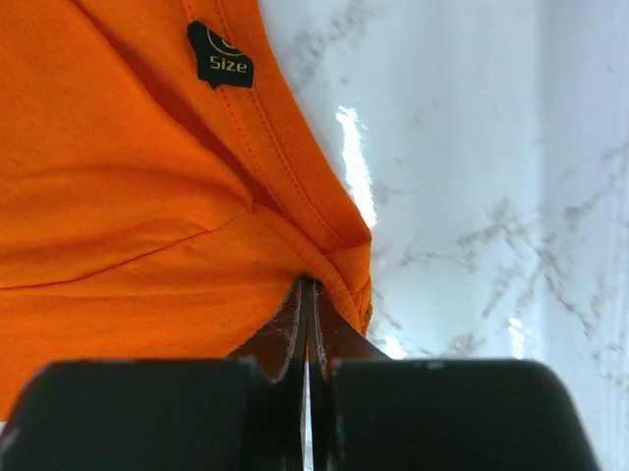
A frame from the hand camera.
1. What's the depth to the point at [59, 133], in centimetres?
12.4
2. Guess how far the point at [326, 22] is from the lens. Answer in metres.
0.118
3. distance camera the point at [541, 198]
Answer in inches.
5.7
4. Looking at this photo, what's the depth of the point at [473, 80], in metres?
0.128
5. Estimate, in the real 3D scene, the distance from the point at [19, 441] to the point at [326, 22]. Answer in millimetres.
124
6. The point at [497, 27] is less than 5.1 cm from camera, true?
Nope.
